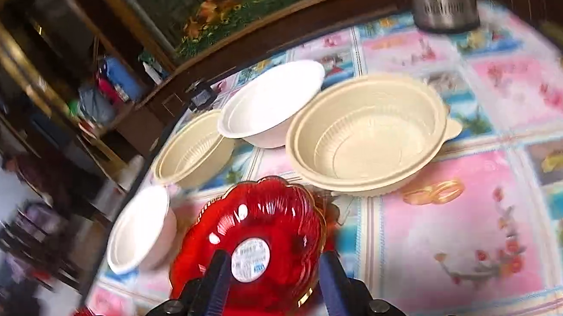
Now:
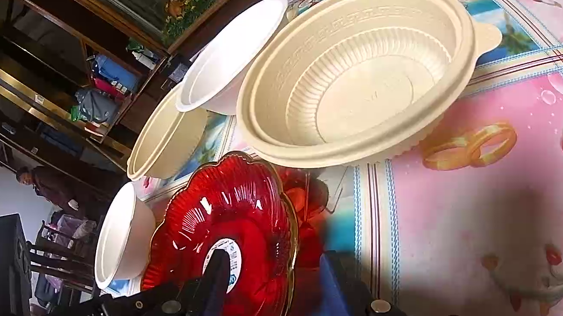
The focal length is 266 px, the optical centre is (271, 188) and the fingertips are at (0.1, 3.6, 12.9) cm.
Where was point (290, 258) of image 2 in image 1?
[317, 248]
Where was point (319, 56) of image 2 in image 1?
[342, 117]
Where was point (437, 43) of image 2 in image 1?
[423, 125]
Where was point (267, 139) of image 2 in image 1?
[306, 167]
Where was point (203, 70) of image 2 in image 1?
[238, 106]
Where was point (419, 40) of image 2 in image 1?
[412, 121]
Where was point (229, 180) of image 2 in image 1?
[266, 196]
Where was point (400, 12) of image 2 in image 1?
[402, 100]
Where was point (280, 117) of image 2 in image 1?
[311, 154]
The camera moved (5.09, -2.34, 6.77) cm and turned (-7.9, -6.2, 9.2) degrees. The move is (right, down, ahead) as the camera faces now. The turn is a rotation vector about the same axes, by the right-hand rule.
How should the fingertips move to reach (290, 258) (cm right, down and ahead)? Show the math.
In image 1: (317, 248)
Lens distortion: small
With the camera's turn undone = (317, 248) rotated by (7.9, 6.2, -9.2) degrees = (352, 201)
Shift in x = 352 - 290 = 62 px
Pixels from centre = 352 - 271 = 81 px
Depth = (focal length · move right - pixels from centre · move ahead) / shift = (266 · 5.09 - 81 · 6.77) / 62 = (1353.94 - 548.37) / 62 = 805.57 / 62 = 13.0 cm
Right of the camera = (x - centre x) · depth / focal length = (290 - 271) · 13.0 / 266 = 0.9 cm
Down from the camera = (y - centre y) · depth / focal length = (258 - 188) · 13.0 / 266 = 3.4 cm
From the fingertips = (right, down, depth) - fingertips = (0.9, 3.4, 13.0) - (0.1, 3.6, 12.9) = (0.8, -0.2, 0.1) cm
Between the fingers? yes
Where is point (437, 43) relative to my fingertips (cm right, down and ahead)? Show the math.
In image 1: (423, 125)
Lens distortion: too large to triangulate
Depth by eye ≈ 11.6 cm
Right of the camera ≈ 9.8 cm
Down from the camera ≈ -8.6 cm
From the fingertips = (right, down, depth) - fingertips = (9.8, -8.6, 11.6) - (0.1, 3.6, 12.9) = (9.7, -12.2, -1.3) cm
Between the fingers? no
